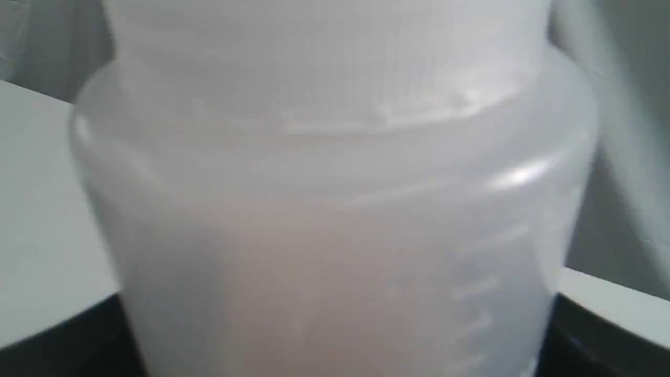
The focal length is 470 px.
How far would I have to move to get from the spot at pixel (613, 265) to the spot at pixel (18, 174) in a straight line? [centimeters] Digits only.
94.6

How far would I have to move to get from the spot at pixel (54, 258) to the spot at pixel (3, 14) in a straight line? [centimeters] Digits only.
170.1

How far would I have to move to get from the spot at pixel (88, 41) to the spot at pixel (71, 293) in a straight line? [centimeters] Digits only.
134.7

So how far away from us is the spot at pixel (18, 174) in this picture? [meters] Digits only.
0.474

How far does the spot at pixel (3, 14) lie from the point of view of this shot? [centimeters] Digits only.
163.4

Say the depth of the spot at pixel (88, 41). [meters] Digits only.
1.445

